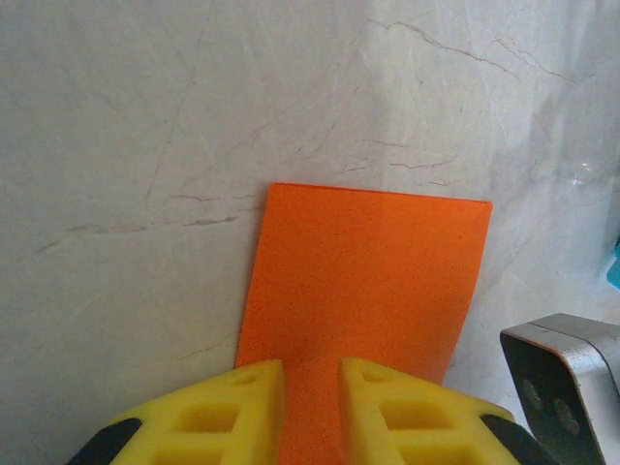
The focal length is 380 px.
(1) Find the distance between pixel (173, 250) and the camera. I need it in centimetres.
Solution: The depth is 6.8 cm.
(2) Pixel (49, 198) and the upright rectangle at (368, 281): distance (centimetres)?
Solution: That's roughly 7.5 cm.
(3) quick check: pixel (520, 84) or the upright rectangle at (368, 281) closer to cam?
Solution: It's the upright rectangle at (368, 281).
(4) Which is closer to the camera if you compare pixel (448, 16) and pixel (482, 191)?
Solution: Pixel (448, 16), it seems.
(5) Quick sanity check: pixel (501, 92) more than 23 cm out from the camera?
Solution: no
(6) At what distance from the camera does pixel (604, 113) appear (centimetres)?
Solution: Around 18.8 cm.
